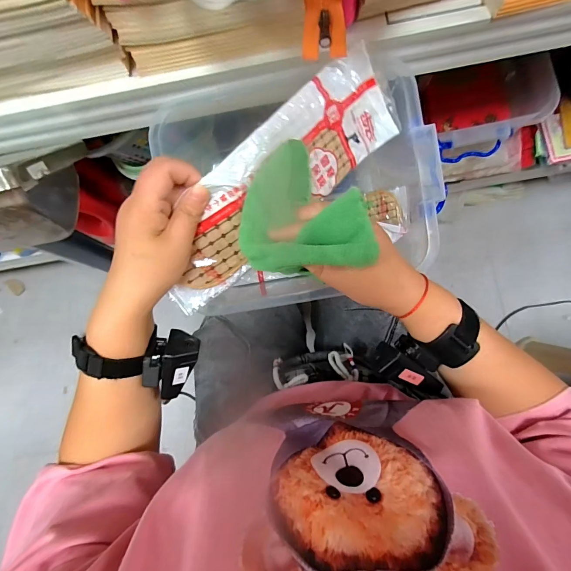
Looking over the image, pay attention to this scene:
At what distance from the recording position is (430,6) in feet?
1.13

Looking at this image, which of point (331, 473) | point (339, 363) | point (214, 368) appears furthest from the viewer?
point (214, 368)

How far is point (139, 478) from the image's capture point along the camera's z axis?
0.889 feet

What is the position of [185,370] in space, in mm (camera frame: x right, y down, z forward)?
(-93, 79, 310)

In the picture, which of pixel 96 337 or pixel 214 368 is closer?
pixel 96 337

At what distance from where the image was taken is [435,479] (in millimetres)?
204

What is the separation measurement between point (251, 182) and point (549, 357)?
83.2 centimetres

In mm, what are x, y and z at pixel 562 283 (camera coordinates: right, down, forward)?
(729, -6, 880)

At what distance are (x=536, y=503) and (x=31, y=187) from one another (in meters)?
0.46

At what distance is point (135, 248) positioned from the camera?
0.859 feet

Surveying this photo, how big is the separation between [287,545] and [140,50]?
1.420 feet

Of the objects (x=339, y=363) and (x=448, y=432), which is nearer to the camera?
(x=448, y=432)

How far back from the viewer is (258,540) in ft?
0.62

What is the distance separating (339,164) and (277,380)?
0.910 feet

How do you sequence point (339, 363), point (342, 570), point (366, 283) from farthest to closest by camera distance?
point (339, 363), point (366, 283), point (342, 570)

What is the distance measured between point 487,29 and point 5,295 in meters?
1.30

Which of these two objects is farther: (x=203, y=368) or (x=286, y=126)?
(x=203, y=368)

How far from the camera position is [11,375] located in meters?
1.04

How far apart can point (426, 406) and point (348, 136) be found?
273mm

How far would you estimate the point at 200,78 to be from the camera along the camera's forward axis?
37.0 centimetres

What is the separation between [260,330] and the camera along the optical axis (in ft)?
1.67

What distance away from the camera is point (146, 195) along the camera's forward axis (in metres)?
0.25

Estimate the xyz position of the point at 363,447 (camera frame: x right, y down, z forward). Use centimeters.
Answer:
(5.5, 11.3, 23.4)
